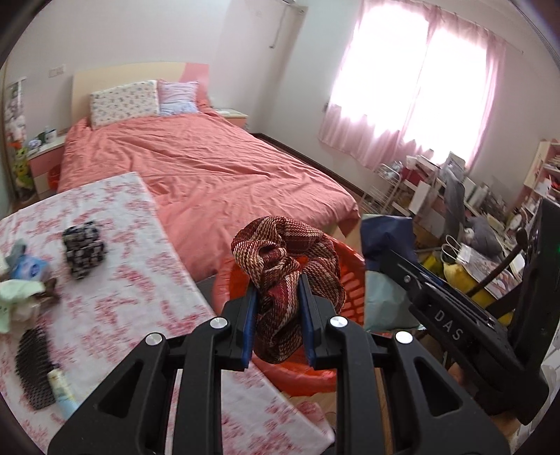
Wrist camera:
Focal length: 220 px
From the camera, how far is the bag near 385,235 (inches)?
6.7 in

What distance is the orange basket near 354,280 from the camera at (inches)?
15.6 in

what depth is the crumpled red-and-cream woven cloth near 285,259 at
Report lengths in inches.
4.7 in

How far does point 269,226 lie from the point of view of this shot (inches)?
5.3 in

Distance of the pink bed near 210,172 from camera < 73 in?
yes

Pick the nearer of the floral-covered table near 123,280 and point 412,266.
point 412,266

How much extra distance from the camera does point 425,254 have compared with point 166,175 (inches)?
26.4 in

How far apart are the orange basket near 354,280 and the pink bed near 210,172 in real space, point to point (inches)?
34.8 in

